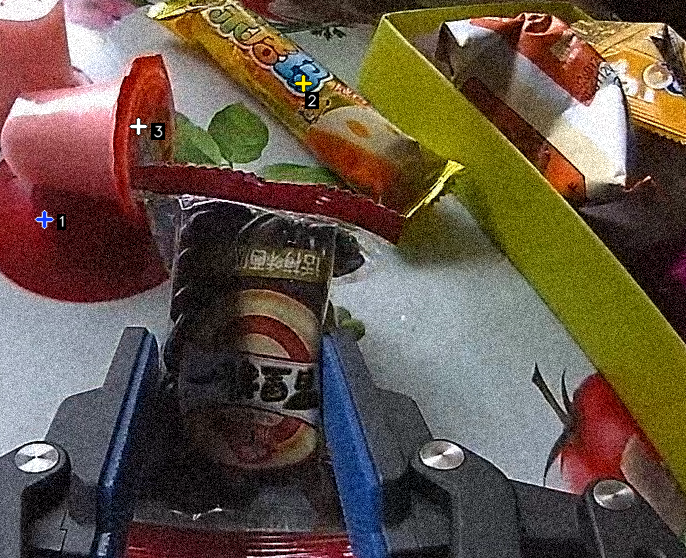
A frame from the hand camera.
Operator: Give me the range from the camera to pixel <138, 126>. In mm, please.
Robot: About 135 mm.
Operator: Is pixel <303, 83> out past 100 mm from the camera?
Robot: Yes.
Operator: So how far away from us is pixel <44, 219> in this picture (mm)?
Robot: About 148 mm.
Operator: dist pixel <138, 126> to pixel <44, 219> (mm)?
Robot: About 42 mm.
